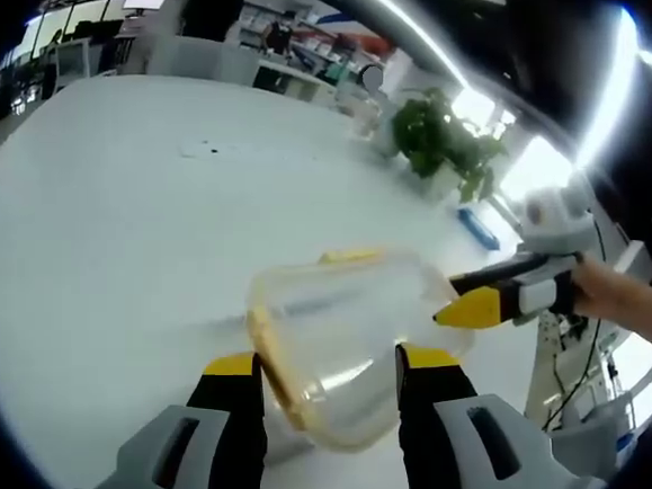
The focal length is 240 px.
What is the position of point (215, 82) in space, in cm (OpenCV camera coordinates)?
(-40.7, -58.6, 65.7)

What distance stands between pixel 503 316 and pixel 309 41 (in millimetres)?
5090

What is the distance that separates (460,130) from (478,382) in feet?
1.90

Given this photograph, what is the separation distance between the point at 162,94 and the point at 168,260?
54.8cm

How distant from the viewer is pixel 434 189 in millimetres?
590

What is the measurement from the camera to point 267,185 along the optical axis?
1.042ft

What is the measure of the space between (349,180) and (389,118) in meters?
0.40

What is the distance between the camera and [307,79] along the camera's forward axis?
2498mm

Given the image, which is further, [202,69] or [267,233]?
[202,69]

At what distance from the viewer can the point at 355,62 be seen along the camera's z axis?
10.623 ft

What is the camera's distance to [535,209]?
158mm

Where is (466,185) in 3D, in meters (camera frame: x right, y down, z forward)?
(0.429, -0.179, 0.624)

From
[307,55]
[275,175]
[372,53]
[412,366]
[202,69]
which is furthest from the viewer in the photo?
[372,53]

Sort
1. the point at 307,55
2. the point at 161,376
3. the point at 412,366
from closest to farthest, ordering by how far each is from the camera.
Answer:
the point at 412,366 < the point at 161,376 < the point at 307,55

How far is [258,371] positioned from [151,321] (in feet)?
0.35

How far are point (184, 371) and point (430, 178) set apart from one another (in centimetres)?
65.8

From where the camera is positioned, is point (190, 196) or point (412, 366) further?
point (190, 196)

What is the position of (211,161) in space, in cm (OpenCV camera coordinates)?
(-16.4, -11.7, 29.8)

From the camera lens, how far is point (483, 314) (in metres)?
0.13

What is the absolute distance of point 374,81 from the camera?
1.73m

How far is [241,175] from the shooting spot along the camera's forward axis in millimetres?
306

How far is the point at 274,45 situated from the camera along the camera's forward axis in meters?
2.65

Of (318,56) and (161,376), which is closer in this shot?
(161,376)
